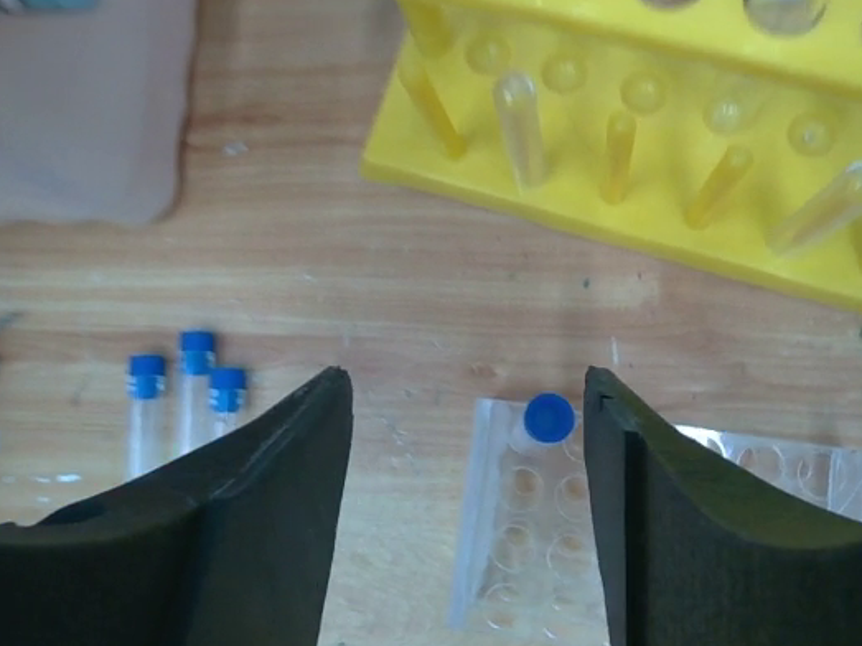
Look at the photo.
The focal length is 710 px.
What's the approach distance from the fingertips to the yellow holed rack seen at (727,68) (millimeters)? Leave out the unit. 95
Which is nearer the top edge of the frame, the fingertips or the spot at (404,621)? the fingertips
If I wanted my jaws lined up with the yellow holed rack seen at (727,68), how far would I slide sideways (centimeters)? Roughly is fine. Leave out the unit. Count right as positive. +7
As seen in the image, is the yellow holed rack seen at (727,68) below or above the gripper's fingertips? above
